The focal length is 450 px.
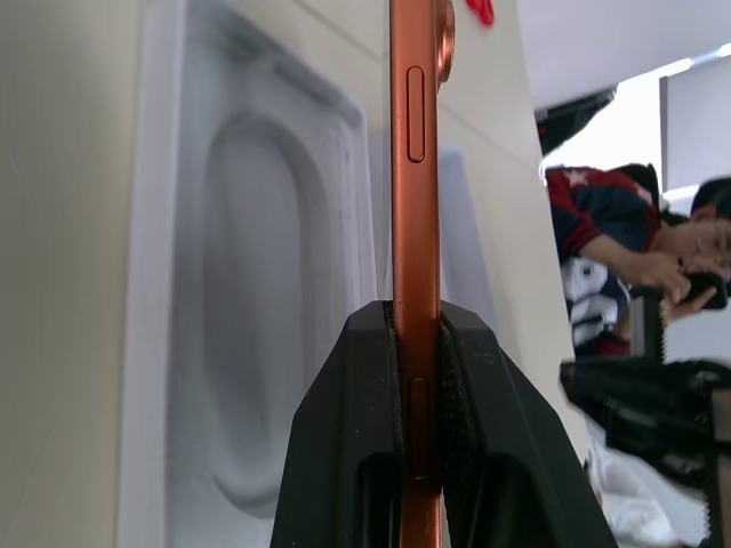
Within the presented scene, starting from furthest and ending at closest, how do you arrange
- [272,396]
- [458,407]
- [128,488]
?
1. [272,396]
2. [128,488]
3. [458,407]

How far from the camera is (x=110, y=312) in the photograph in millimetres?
126

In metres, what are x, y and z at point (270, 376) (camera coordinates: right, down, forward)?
(-0.036, 0.038, 0.171)

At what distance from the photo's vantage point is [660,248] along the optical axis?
1.023m

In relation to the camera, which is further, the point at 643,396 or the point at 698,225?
the point at 698,225

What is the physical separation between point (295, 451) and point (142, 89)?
0.441 ft

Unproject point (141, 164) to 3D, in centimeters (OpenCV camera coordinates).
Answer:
(-7.0, -3.4, 13.9)

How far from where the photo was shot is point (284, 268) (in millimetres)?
189

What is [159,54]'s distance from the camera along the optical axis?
0.492ft

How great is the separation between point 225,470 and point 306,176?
12.9cm

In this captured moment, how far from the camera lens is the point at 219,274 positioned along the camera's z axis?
0.516 ft

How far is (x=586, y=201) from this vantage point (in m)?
0.969

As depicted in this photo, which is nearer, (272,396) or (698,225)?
(272,396)

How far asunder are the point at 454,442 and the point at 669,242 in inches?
46.41

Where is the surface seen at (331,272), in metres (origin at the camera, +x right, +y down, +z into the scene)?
(-0.016, -0.002, 0.213)

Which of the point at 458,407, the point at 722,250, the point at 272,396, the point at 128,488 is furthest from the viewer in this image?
the point at 722,250

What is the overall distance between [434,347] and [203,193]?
0.362 feet

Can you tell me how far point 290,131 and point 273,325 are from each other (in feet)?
0.295

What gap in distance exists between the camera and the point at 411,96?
0.272 ft

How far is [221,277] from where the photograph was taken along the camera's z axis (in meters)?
0.157

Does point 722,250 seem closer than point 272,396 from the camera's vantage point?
No

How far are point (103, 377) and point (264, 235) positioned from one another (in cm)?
8.0

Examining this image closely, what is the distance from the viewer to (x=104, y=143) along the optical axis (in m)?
0.132
